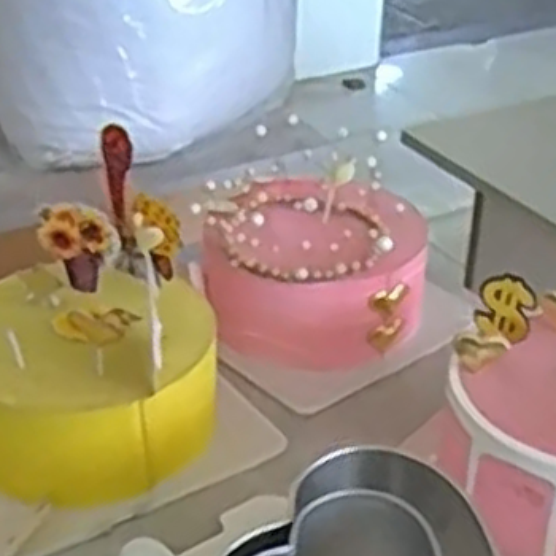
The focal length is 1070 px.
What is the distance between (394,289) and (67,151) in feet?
1.457

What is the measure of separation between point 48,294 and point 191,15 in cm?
43.8

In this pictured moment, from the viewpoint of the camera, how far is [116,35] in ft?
3.496

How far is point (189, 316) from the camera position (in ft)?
2.346

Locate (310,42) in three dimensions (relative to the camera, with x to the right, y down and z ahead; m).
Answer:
(0.085, -0.610, 2.772)

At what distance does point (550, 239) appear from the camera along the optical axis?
137.1cm

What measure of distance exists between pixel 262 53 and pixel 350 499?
663mm

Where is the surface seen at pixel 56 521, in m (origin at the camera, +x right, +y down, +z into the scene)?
(-0.139, 0.153, 0.675)

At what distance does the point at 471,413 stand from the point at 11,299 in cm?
32.3

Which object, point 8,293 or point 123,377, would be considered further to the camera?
point 8,293

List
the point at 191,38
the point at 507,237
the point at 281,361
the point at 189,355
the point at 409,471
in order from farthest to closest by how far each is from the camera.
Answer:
1. the point at 507,237
2. the point at 191,38
3. the point at 281,361
4. the point at 189,355
5. the point at 409,471

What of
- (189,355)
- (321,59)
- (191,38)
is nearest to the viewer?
(189,355)

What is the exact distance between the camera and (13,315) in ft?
2.409

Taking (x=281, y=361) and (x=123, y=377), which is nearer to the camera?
(x=123, y=377)

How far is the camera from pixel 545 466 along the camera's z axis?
0.618 metres

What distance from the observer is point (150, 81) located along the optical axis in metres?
1.089

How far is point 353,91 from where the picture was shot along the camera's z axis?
267.8 cm

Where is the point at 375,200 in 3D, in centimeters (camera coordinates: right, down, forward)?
(7.8, -6.1, 85.3)

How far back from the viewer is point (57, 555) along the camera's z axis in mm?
656

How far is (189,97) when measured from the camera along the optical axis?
1116mm

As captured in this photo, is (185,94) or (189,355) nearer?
(189,355)

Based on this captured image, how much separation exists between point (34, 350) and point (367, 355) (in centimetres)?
26.5

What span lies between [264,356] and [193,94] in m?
0.383
